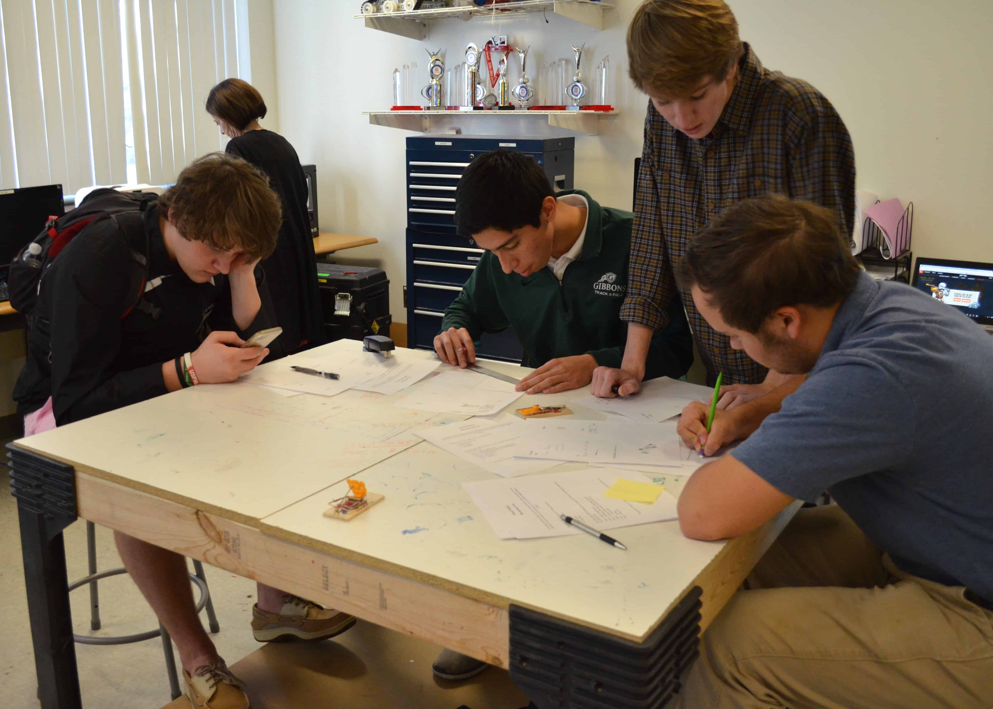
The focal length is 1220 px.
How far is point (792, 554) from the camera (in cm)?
230.5
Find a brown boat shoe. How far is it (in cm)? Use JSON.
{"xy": [298, 622], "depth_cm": 280.8}
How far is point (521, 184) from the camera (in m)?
2.643
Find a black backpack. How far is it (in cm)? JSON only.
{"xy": [67, 231], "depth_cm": 259.9}
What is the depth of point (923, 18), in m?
3.947
